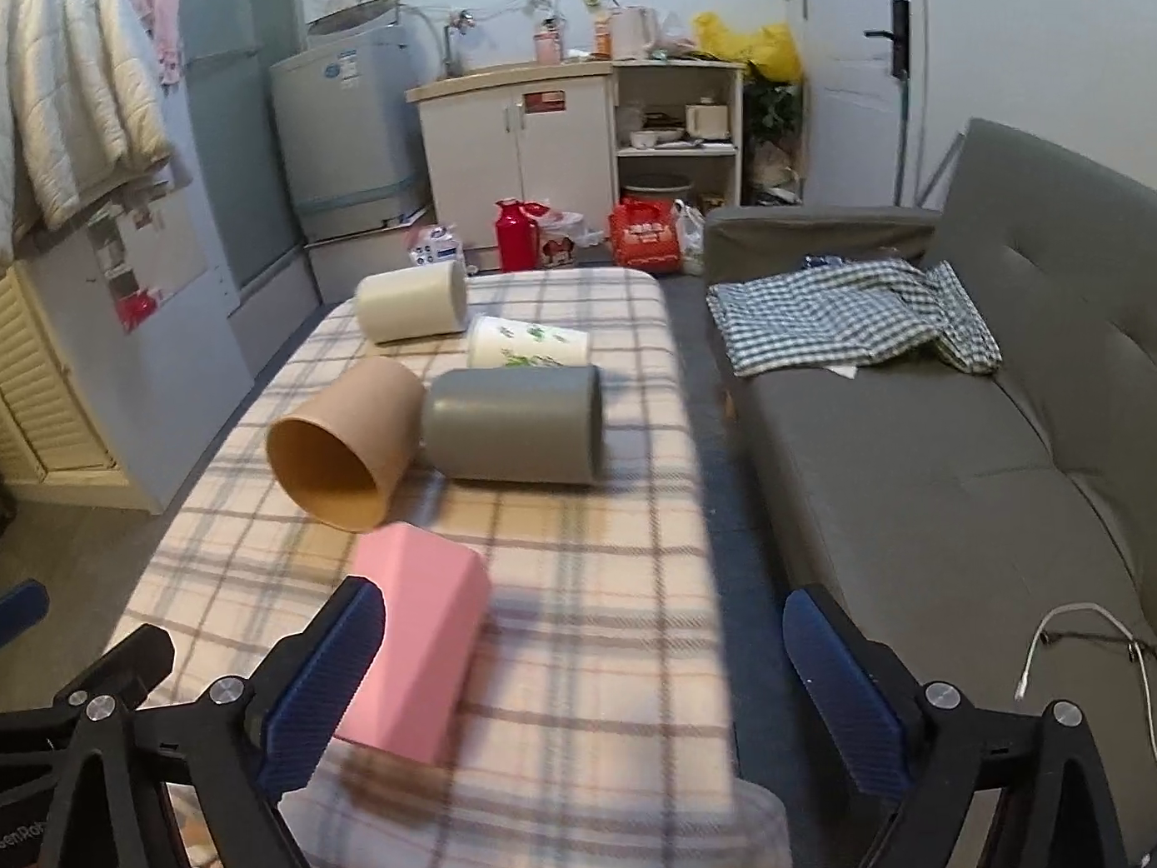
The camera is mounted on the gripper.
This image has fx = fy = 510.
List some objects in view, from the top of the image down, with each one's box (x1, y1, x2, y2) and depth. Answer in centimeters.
yellow plastic bag: [693, 12, 804, 83]; 144.2 cm
red bottle: [495, 200, 538, 273]; 157.2 cm
checkered cloth: [708, 259, 1002, 377]; 77.8 cm
white cup with leaves: [467, 316, 591, 368]; 34.5 cm
brown cup: [267, 357, 425, 533]; 33.4 cm
gray cylindrical container: [423, 366, 604, 485]; 28.1 cm
pink vase: [336, 523, 491, 764]; 20.3 cm

